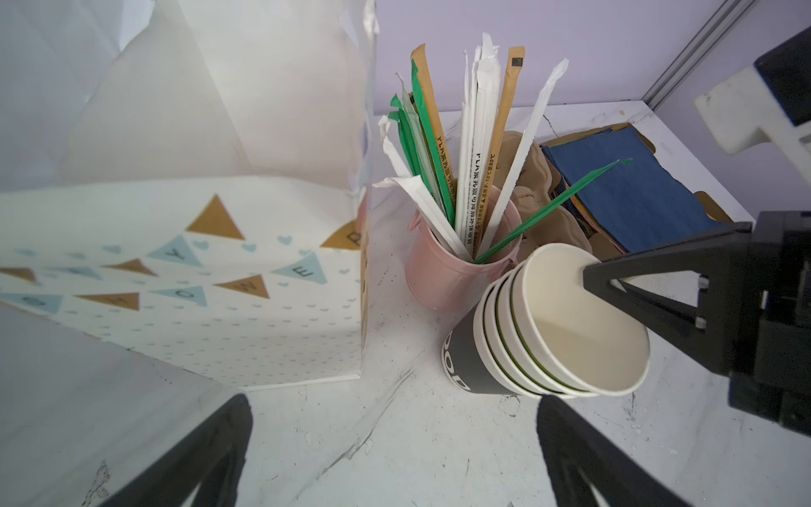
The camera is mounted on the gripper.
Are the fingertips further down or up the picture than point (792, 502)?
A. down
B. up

B

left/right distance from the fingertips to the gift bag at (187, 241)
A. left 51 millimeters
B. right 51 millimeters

A

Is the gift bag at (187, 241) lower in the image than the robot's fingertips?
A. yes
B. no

B

